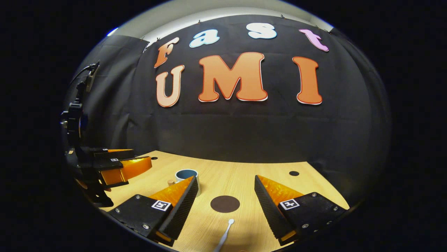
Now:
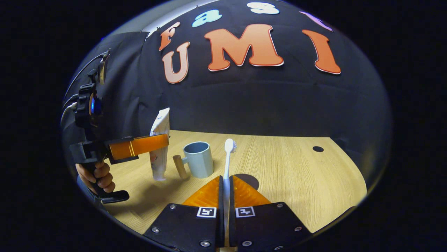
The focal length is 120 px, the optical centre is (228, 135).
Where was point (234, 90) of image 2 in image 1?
[220, 121]
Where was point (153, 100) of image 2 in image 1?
[143, 119]
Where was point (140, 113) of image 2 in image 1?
[129, 130]
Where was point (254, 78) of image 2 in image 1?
[239, 112]
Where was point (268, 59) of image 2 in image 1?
[254, 94]
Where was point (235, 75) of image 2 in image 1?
[222, 107]
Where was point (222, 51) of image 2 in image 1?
[213, 81]
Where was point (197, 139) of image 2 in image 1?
[183, 163]
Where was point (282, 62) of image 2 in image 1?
[266, 97]
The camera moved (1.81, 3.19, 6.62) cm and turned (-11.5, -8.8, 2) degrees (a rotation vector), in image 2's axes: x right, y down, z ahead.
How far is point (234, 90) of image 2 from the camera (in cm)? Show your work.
Same point in image 1: (220, 121)
Lens distortion: too large to triangulate
Depth by eye ~ 50.2 cm
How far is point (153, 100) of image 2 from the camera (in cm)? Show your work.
Same point in image 1: (143, 119)
Lens distortion: too large to triangulate
Depth by eye ~ 78.3 cm
